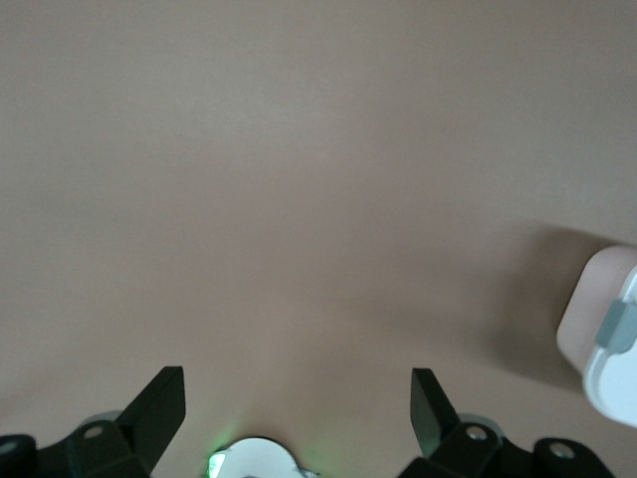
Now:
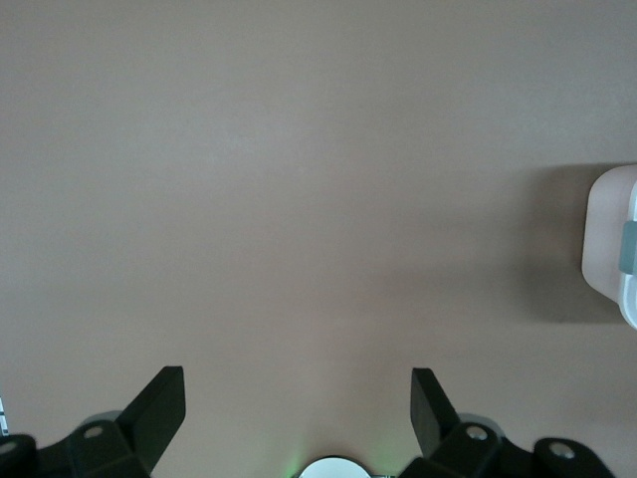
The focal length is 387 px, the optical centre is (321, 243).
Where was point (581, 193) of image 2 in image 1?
[579, 260]
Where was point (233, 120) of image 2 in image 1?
[271, 84]
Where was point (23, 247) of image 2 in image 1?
[21, 142]
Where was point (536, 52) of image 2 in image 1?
[582, 113]
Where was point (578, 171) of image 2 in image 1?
[583, 239]
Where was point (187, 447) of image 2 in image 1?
[127, 388]
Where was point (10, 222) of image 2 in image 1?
[15, 113]
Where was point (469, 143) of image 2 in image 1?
[491, 179]
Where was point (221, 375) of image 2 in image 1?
[182, 329]
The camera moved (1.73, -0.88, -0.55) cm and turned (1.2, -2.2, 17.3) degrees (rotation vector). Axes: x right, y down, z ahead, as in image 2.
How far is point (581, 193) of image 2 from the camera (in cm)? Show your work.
Same point in image 1: (579, 260)
Lens distortion: small
With the camera's turn undone = (579, 260) rotated by (-1.2, 2.2, -17.3) degrees = (595, 187)
Parallax in x = 595 - 581 = 14 px
Pixels from centre = 595 - 321 = 274 px
Depth = (focal length · move right - pixels from centre · move ahead) / parallax = (387 · 1.73 - 274 · (-0.55)) / 14 = (669.51 - (-150.7)) / 14 = 820.21 / 14 = 58.6 cm
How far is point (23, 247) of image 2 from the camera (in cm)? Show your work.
Same point in image 1: (21, 142)
Lens distortion: small
With the camera's turn undone = (21, 142) rotated by (-1.2, 2.2, -17.3) degrees = (30, 242)
Parallax in x = 30 - 23 = 7 px, too small to triangulate
Depth by eye ≈ 67.5 cm
